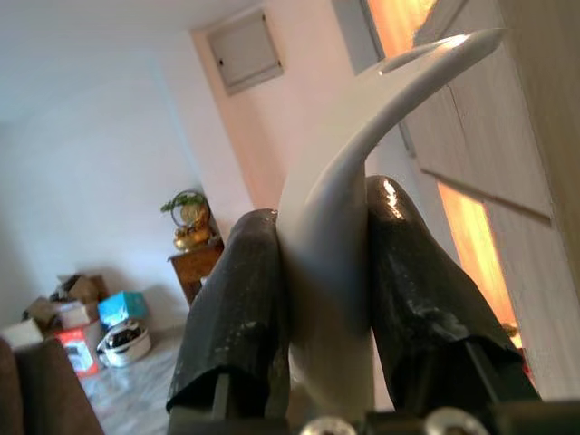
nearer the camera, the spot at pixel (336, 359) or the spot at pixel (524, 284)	spot at pixel (336, 359)
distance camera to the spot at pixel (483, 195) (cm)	95.0
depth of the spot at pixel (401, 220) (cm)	7.1
